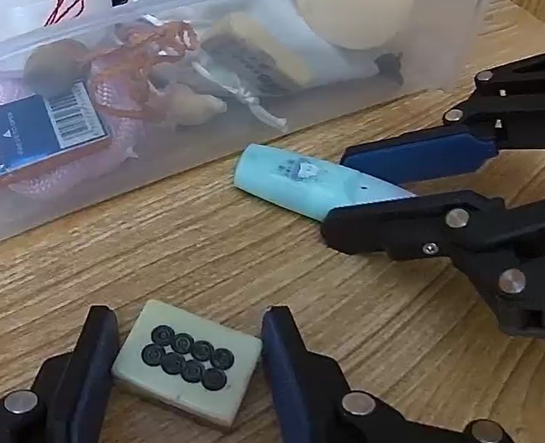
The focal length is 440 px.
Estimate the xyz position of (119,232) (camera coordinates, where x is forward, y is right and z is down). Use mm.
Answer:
(146, -52, 4)

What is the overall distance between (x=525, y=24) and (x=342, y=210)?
35.5 centimetres

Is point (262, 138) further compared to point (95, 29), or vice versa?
point (262, 138)

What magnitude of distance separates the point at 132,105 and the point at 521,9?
1.435ft

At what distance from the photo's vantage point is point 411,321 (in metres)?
0.14

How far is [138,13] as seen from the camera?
0.322 ft

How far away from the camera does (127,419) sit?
10.8 cm

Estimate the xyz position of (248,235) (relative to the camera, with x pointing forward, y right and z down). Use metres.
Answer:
(0.153, -0.008, 0.005)

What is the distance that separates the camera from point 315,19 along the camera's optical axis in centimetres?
13.8

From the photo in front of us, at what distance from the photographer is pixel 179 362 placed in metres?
0.10

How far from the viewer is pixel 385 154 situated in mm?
157

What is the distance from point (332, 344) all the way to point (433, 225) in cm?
4.7

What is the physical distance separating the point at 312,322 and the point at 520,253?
0.218ft

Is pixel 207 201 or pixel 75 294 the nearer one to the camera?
pixel 75 294

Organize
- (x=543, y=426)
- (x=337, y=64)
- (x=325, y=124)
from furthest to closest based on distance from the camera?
1. (x=325, y=124)
2. (x=337, y=64)
3. (x=543, y=426)

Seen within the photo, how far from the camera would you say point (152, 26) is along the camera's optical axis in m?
0.10

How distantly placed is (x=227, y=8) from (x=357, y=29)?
0.205 ft

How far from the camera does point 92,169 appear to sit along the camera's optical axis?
0.14 m

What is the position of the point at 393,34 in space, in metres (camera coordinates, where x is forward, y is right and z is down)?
(0.170, 0.054, -0.077)

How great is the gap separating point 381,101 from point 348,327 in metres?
0.12

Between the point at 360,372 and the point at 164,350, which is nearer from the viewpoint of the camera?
the point at 164,350

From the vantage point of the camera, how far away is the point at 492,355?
13.7cm

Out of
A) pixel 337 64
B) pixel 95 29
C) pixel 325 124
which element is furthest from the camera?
pixel 325 124
